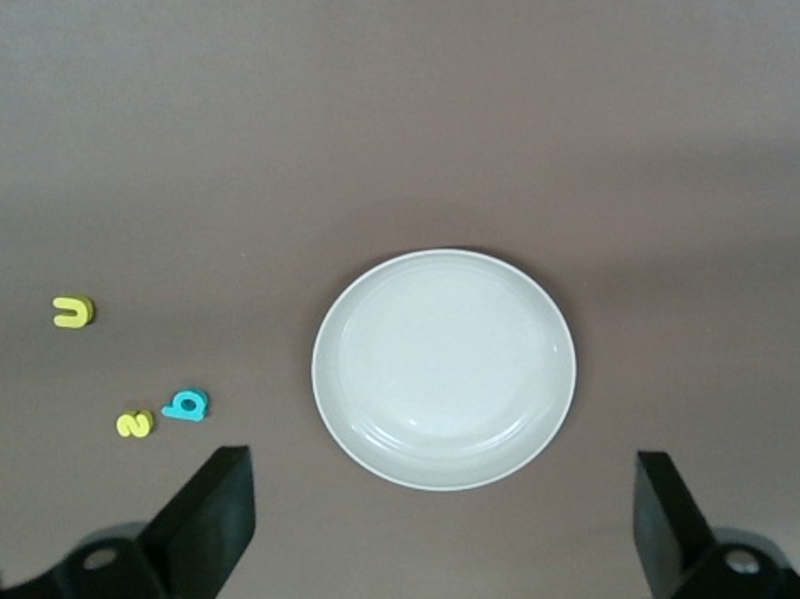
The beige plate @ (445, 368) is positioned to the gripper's left.
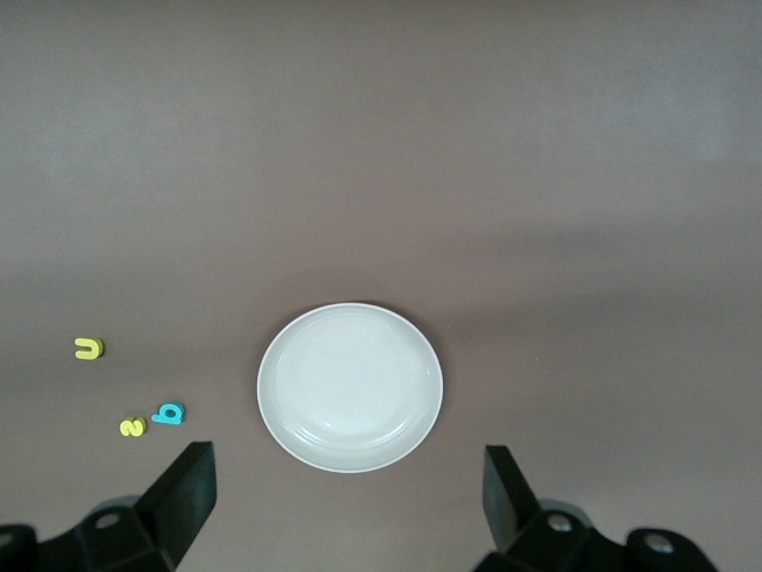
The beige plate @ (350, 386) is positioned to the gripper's left.
